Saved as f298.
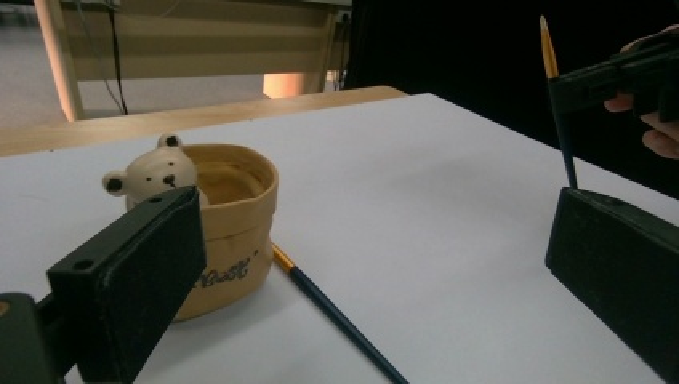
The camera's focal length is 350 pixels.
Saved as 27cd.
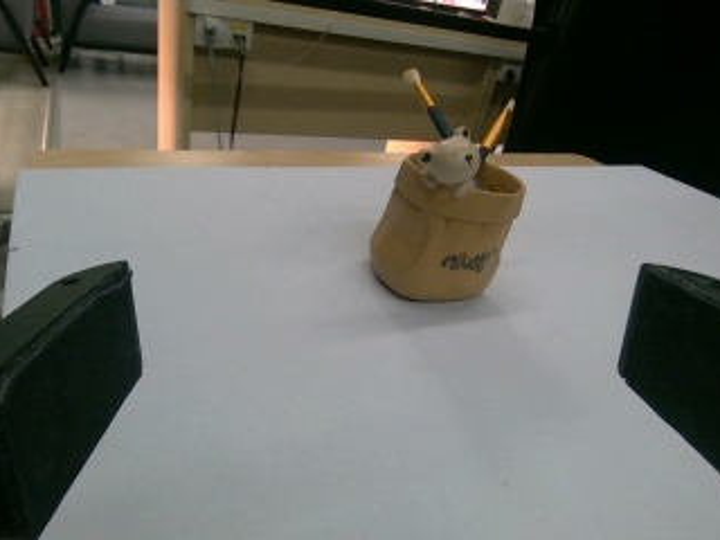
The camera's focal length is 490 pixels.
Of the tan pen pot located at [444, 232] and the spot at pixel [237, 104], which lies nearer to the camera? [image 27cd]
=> the tan pen pot located at [444, 232]
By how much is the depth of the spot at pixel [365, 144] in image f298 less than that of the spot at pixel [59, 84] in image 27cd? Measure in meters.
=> 2.41 m
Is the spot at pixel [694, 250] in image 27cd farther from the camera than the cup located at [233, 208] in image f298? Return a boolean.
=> true
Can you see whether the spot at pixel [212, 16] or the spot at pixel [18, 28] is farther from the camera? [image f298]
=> the spot at pixel [18, 28]
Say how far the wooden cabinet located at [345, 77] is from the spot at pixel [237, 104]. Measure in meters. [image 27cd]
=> 0.39 m
